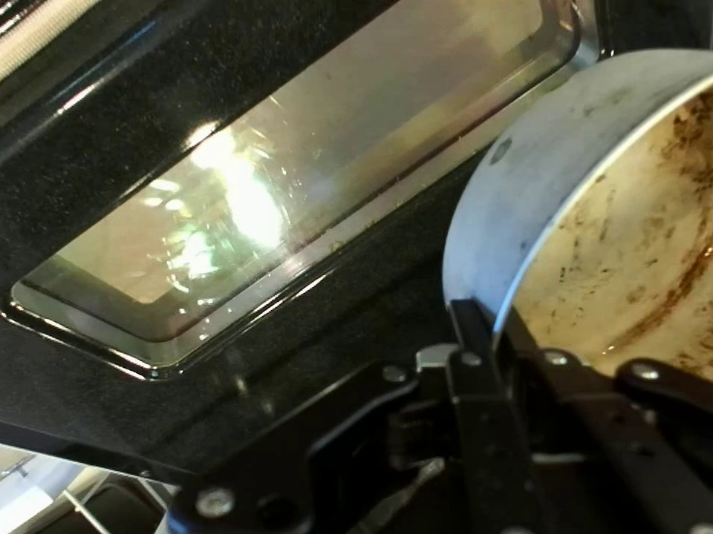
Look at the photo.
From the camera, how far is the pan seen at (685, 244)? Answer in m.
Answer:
0.225 m
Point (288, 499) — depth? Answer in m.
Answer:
0.087 m
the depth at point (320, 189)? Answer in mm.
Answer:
406 mm
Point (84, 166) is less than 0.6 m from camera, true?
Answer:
yes
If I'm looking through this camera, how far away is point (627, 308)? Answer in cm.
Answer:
23.5 cm
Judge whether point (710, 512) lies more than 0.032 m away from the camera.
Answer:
yes
